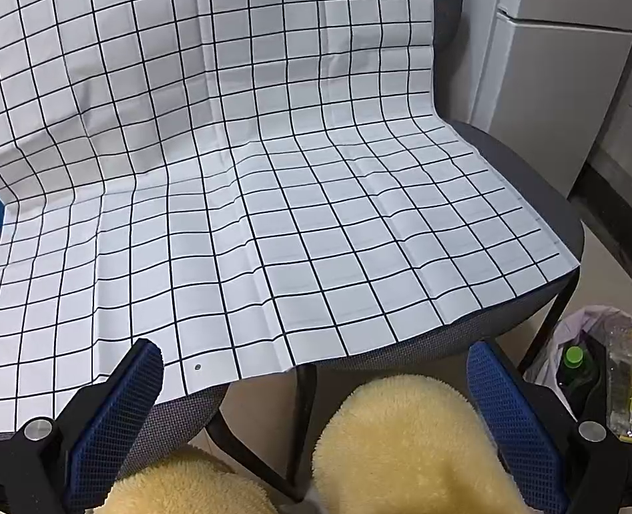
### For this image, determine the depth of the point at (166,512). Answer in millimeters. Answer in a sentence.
I'd estimate 283 millimetres.

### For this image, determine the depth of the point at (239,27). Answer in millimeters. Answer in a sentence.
I'd estimate 447 millimetres.

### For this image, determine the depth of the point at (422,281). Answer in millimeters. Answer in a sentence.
I'd estimate 394 millimetres.

